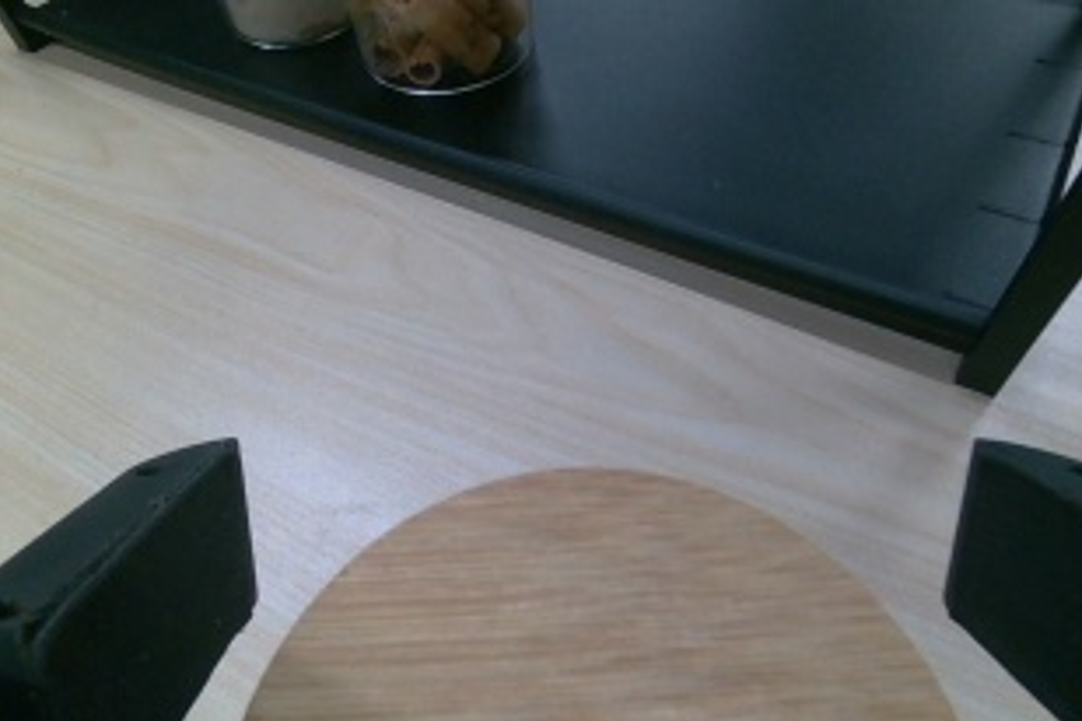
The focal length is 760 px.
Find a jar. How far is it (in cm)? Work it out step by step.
Position in the image: (435, 43)
Edge pixels: (358, 47), (530, 47)
Span in pixels = 530 - 358 = 172 px
True span ~ 6.1 cm
Distance from the camera = focal length * true span / span in pixels = 760 * 6.1 / 172 = 27.0 cm
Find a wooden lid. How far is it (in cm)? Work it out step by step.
Position in the image: (590, 663)
Edge pixels: (277, 655), (914, 652)
Span in pixels = sqrt((914 - 277)**2 + (655 - 652)**2) = 637 px
True span ~ 6.2 cm
Distance from the camera = focal length * true span / span in pixels = 760 * 6.2 / 637 = 7.4 cm
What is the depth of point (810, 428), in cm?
19.0
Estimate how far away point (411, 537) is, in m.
0.082
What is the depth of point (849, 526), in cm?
17.4
